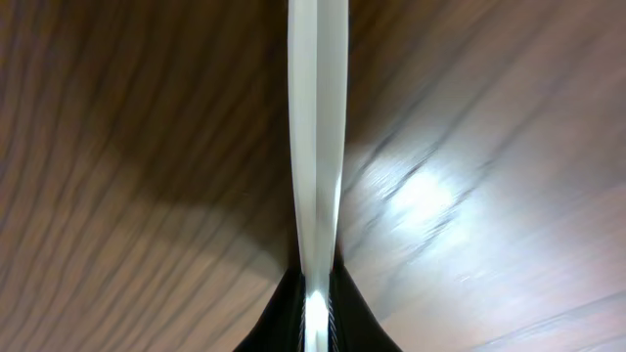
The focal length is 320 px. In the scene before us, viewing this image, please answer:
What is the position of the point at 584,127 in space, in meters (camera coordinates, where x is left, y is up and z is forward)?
(-0.057, 0.010, 0.065)

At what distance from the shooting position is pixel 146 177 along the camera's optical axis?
74mm

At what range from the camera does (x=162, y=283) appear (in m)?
0.093

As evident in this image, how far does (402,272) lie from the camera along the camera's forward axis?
0.289ft

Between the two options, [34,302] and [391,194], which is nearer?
[391,194]

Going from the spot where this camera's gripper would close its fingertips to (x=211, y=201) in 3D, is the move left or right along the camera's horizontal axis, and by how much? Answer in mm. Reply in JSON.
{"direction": "left", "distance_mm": 24}

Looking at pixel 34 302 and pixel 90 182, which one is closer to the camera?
pixel 90 182

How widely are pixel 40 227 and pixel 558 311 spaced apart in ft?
0.491

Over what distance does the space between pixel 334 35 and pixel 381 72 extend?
0.038ft

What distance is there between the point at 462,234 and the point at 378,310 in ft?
0.118

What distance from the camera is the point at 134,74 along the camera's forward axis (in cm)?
6.2

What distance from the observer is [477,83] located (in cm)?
6.1

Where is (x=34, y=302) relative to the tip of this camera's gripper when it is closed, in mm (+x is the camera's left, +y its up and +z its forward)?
(87, -6, 5)

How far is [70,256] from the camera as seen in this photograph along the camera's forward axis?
8.9cm

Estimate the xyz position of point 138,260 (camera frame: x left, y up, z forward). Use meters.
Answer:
(0.048, -0.024, 0.089)

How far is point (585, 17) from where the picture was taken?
55 millimetres

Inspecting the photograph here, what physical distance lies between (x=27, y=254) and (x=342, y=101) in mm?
97

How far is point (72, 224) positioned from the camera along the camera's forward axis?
8.2cm

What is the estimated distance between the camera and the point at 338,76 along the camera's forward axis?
61 mm

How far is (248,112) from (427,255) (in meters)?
0.059

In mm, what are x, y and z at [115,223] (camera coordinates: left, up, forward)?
(50, -13, 82)

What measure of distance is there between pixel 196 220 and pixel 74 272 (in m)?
0.045

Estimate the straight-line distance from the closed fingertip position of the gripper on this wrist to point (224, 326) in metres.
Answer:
0.033
